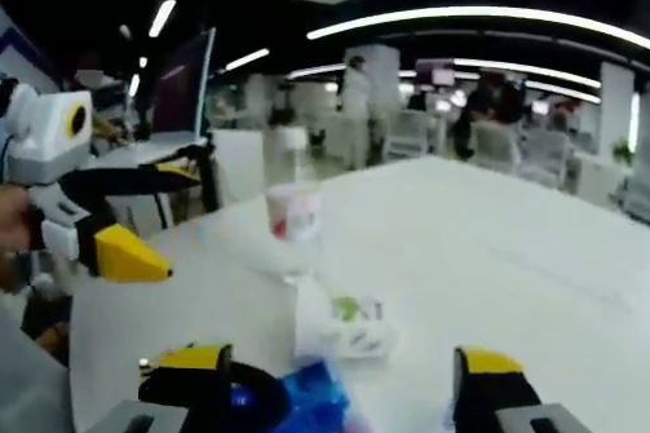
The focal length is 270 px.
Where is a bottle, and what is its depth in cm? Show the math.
Pixel: (293, 190)
Edge pixels: (268, 206), (321, 203)
Apparent span = √((321 − 268)² + (206 − 203)²) = 53 px
Actual span ≈ 5.6 cm
Depth = focal length × actual span / apparent span = 270 × 5.6 / 53 = 28.5 cm
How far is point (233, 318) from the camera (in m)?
0.27
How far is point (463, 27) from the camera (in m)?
3.58
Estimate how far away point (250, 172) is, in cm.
193.9
